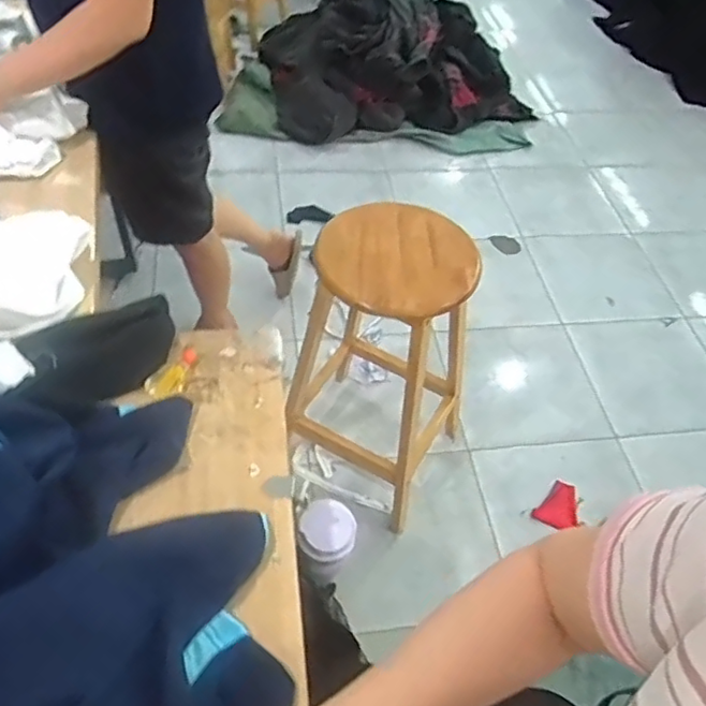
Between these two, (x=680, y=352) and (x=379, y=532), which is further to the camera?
(x=680, y=352)

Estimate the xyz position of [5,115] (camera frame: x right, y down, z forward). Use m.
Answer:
(-0.523, -0.358, 0.954)

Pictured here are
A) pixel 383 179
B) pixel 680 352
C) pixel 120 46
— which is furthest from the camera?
pixel 383 179

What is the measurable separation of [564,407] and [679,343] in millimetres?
409

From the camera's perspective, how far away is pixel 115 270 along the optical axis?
6.071 ft

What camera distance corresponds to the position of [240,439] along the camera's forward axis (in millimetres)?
644

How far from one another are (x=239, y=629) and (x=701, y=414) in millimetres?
1467

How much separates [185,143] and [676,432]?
132.7 centimetres

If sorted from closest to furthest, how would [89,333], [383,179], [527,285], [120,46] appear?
1. [89,333]
2. [120,46]
3. [527,285]
4. [383,179]

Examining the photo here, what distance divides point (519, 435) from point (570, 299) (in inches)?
19.10

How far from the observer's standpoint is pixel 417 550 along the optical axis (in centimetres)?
137.0

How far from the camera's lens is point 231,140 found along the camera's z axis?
229.5 centimetres

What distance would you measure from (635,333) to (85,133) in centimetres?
148.5

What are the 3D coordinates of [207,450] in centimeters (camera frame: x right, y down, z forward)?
(-14.6, 9.7, 63.5)

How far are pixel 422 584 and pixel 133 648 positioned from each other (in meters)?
0.98

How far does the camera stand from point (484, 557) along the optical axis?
1.37 meters

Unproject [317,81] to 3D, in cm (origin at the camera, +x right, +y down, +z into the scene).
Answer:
(-13.2, -100.2, 233.4)

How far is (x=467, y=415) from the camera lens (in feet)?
5.47

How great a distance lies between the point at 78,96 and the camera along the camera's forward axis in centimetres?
103.5

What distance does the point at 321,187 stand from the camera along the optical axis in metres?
2.30

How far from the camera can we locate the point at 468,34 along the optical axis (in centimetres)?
249.9

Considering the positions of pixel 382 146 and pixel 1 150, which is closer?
pixel 1 150

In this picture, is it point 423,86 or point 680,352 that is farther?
point 423,86
